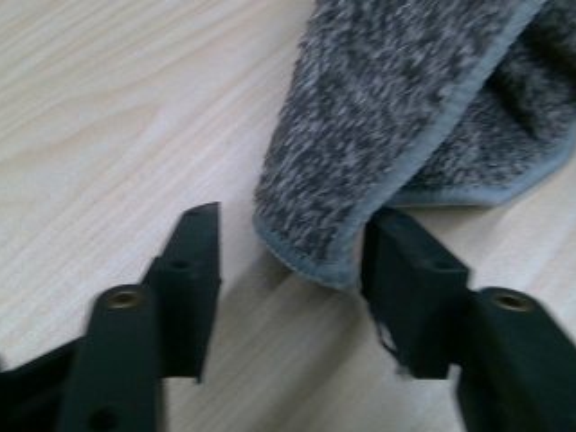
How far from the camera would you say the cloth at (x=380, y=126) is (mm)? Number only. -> 99
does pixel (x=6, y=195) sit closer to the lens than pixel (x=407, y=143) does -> no
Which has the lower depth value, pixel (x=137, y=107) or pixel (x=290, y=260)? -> pixel (x=290, y=260)
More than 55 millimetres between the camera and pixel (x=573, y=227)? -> yes
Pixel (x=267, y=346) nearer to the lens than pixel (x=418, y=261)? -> no
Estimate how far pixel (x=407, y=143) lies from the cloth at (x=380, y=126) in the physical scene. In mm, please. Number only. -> 8
